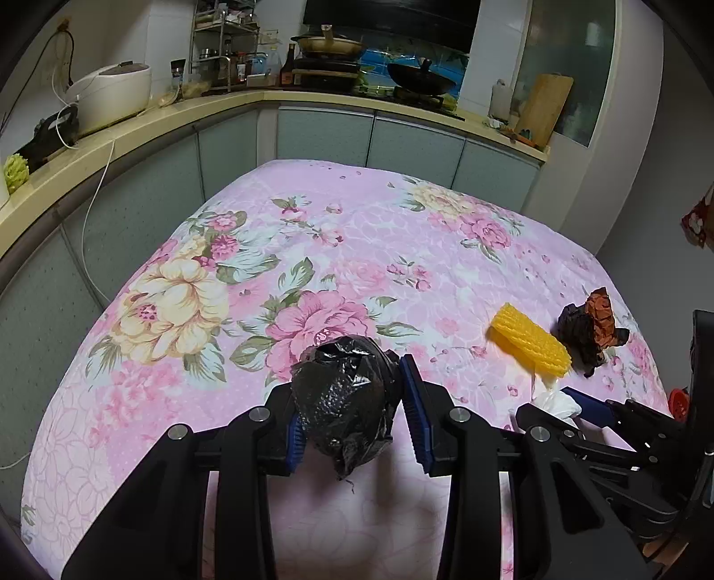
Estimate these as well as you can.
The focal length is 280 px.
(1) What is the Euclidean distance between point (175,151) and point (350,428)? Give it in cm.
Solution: Somewhere around 64.2 cm.
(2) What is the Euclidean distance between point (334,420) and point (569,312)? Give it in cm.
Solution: Somewhere around 25.2 cm.
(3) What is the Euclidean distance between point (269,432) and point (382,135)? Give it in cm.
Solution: Somewhere around 105.3 cm.
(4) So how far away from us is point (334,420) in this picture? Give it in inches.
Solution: Somewhere near 2.8 in.
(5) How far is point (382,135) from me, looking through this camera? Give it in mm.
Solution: Its depth is about 899 mm.
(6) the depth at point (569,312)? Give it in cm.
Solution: Around 20.6 cm.
